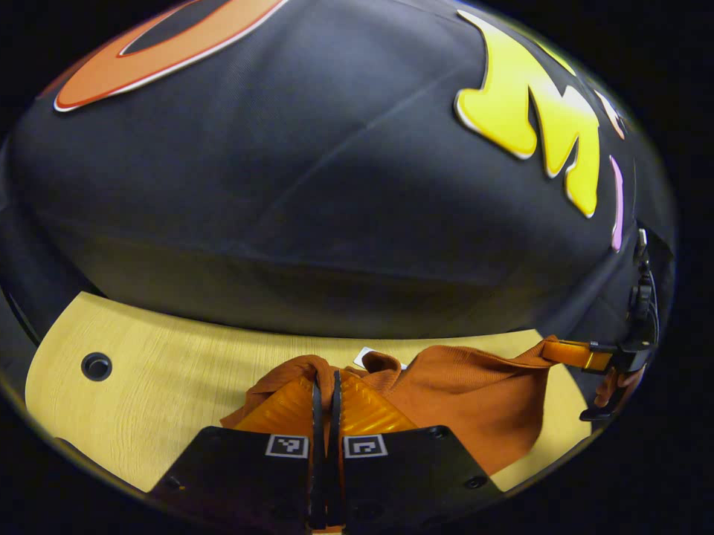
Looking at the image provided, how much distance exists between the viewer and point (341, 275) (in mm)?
222

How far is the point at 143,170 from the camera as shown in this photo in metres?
0.120

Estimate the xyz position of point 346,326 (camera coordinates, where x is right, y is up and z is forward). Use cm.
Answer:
(-1.3, -8.6, 29.6)

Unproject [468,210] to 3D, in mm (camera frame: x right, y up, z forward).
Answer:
(104, 59, 196)

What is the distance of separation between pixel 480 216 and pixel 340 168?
0.452ft

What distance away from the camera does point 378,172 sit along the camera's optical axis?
0.549 ft

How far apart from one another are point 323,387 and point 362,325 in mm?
196

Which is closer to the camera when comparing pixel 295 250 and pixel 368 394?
pixel 368 394

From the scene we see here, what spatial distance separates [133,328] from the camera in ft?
0.683

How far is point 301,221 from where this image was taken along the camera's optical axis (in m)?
0.182

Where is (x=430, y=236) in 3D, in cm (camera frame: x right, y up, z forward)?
(6.7, 3.2, 20.7)

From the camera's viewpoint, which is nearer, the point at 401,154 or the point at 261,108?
the point at 261,108

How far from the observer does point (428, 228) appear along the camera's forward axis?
0.663 ft

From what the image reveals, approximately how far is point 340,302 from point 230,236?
0.455 ft

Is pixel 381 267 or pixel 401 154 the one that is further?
pixel 381 267

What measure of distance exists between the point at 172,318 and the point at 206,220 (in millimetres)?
207

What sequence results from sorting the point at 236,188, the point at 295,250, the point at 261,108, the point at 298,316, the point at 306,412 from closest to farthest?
the point at 306,412 → the point at 261,108 → the point at 236,188 → the point at 295,250 → the point at 298,316

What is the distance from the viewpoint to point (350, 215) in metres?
0.185

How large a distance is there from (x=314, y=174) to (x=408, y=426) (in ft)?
0.594

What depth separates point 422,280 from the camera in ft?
0.790

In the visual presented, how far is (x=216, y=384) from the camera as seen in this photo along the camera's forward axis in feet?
0.670

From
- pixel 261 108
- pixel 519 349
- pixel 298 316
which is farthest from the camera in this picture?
pixel 519 349

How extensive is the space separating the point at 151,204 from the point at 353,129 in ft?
0.594
